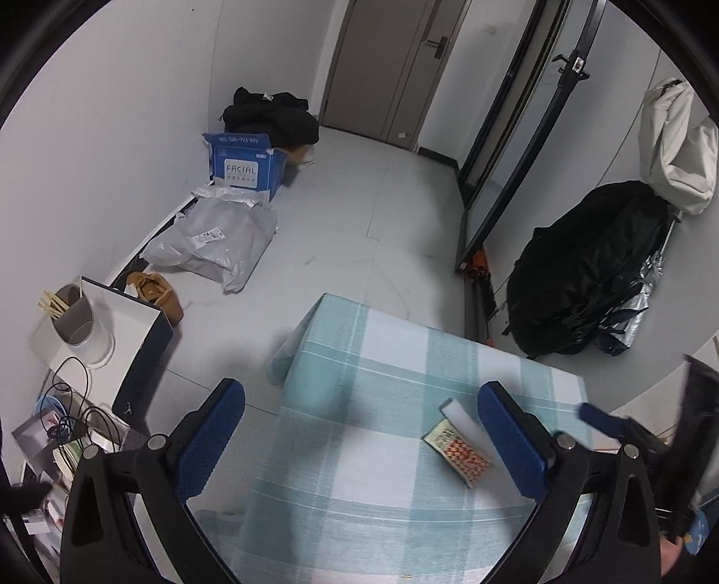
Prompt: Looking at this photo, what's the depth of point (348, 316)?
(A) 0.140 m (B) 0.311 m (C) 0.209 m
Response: B

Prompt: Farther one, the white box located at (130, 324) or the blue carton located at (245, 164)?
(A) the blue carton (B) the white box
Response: A

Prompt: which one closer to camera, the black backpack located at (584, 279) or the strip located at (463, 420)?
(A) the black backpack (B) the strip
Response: B

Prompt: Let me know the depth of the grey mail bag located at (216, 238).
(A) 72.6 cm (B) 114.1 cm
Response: A

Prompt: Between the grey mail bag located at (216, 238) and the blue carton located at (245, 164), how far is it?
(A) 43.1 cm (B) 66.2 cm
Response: A

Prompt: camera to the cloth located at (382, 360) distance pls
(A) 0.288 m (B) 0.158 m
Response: A

